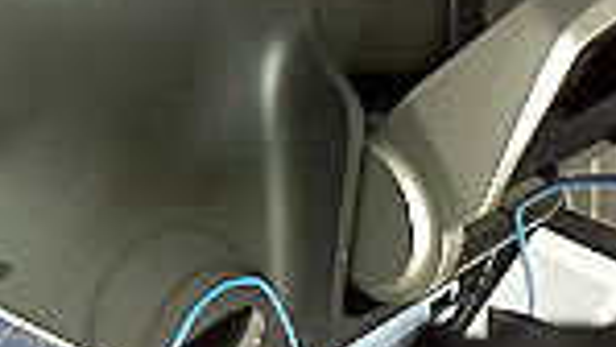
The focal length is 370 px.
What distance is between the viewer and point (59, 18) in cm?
15.2

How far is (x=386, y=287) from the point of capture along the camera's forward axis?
0.763ft

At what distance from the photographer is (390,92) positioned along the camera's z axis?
1.050 feet

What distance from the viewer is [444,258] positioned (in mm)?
204

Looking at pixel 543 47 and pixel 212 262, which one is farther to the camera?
pixel 212 262

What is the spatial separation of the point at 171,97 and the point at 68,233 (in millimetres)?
81

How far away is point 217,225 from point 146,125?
70 mm

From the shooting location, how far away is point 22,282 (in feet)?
0.542

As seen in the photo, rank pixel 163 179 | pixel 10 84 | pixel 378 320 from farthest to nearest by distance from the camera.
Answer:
pixel 378 320
pixel 163 179
pixel 10 84

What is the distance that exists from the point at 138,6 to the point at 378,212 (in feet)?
0.543

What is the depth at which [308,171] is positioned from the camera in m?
0.227

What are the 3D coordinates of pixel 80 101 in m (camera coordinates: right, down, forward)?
(-0.101, -0.032, 0.164)

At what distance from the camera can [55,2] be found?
5.92 inches

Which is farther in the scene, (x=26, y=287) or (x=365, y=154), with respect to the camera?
(x=365, y=154)

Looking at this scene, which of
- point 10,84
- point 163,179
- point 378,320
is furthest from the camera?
point 378,320

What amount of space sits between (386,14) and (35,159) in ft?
0.842

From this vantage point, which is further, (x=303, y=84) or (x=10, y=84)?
(x=303, y=84)

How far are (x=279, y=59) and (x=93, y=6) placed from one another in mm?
93

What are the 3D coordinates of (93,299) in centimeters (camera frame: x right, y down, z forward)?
(-10.9, 6.4, 18.5)

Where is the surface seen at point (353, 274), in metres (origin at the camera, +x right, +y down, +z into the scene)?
(0.031, 0.070, 0.256)

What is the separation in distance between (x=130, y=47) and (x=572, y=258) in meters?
1.005

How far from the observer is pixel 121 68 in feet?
0.558

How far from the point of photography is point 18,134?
0.153 meters
